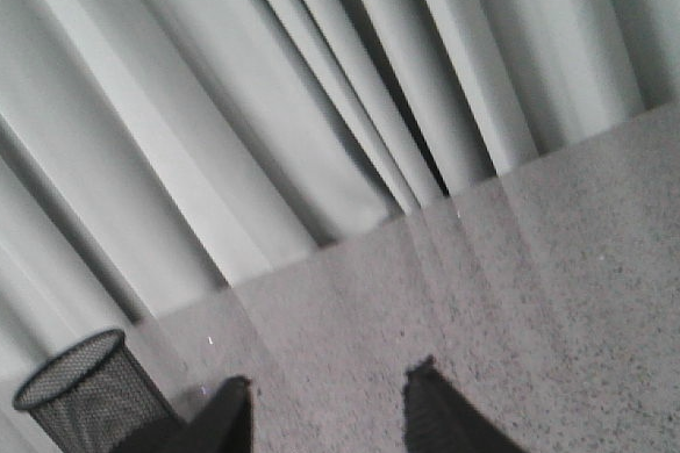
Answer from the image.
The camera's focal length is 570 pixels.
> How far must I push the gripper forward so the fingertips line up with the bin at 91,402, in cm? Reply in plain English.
Something like 25.5 cm.
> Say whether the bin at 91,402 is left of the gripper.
yes
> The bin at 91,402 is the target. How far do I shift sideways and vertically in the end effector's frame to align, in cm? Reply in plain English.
You'd move 17.0 cm left and 17.2 cm down.
